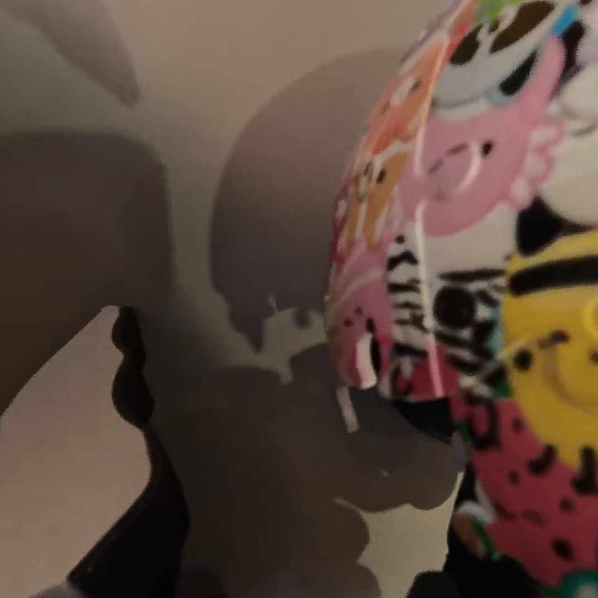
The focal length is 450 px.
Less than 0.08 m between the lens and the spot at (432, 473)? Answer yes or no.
no
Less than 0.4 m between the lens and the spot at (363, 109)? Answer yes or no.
yes
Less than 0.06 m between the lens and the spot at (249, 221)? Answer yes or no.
no
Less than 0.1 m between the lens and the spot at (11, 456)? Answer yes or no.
yes
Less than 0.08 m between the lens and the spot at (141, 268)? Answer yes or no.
no
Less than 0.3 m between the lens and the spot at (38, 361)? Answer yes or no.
yes
